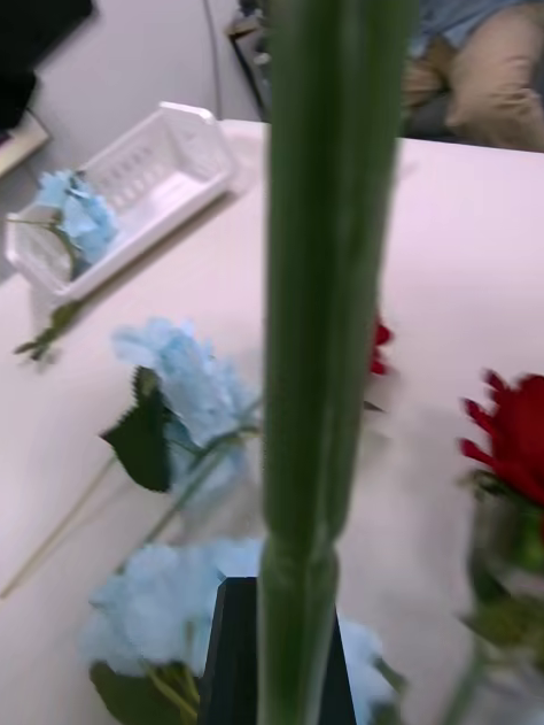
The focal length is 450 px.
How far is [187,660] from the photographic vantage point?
21.4 cm

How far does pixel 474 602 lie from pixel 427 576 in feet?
0.087

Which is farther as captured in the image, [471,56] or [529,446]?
[471,56]

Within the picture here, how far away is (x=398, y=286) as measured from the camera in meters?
0.416

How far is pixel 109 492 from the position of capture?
1.349 ft

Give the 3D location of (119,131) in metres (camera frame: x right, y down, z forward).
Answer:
(-0.745, -1.131, 2.193)

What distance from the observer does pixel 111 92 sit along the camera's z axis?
2.095 meters

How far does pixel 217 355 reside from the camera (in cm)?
47.1

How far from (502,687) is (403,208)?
16.84 inches

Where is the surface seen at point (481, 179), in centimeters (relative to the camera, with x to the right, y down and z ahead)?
(21.5, -18.7, 46.3)

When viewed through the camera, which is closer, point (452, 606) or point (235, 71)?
point (452, 606)

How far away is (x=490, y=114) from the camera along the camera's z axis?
1218mm

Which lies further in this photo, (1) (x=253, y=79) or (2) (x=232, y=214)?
(1) (x=253, y=79)

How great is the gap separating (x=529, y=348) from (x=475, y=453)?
0.428ft

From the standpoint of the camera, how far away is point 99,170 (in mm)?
843

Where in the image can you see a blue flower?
(71, 215)

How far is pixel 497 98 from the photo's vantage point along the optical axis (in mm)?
1201

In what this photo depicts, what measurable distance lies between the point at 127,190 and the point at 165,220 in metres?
0.262
